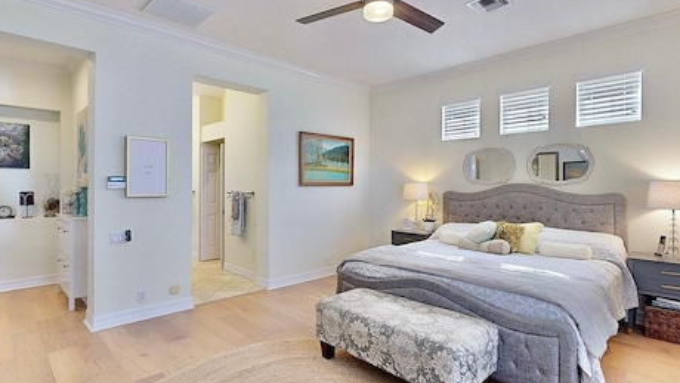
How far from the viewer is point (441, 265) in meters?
3.11

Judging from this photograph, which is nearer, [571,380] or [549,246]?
[571,380]

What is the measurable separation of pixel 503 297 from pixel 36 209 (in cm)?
567

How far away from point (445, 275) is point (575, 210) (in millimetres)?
2121

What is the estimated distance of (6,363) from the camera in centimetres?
290

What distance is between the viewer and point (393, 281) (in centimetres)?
306

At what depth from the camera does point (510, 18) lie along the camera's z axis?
3.58 m

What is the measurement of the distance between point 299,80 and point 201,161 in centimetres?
255

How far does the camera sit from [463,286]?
2730mm

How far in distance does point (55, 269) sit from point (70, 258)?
149 centimetres

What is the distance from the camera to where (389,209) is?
5938 mm

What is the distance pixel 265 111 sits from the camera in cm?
492

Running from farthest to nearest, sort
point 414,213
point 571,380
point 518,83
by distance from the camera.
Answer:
point 414,213 > point 518,83 > point 571,380

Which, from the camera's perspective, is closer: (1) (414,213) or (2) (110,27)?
(2) (110,27)

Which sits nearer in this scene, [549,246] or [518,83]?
[549,246]

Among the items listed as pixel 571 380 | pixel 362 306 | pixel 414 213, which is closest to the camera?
pixel 571 380

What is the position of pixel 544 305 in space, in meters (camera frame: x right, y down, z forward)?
(1.27, 0.70, 2.37)

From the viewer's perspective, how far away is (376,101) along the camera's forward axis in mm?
6128

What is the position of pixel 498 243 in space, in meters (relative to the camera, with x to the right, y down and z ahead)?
(1.51, 0.49, 3.64)

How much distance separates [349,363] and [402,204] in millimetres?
3212

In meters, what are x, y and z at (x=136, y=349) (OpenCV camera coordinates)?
(-1.64, 1.28, 3.15)

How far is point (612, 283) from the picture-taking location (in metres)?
2.94

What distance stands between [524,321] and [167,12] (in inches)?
150
